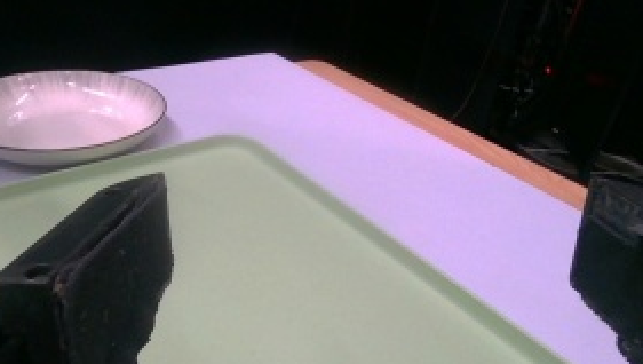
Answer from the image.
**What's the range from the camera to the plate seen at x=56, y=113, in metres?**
Looks like 0.51 m.

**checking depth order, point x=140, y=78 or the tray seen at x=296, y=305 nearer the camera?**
The tray seen at x=296, y=305 sits closer.

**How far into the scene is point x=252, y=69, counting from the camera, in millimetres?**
Point x=252, y=69 sits about 701 mm away.

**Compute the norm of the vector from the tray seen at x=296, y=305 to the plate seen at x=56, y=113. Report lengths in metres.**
Best guess: 0.35 m.

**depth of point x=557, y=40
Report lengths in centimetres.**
199 cm from the camera.

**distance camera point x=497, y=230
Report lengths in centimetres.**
Somewhere near 43 cm.

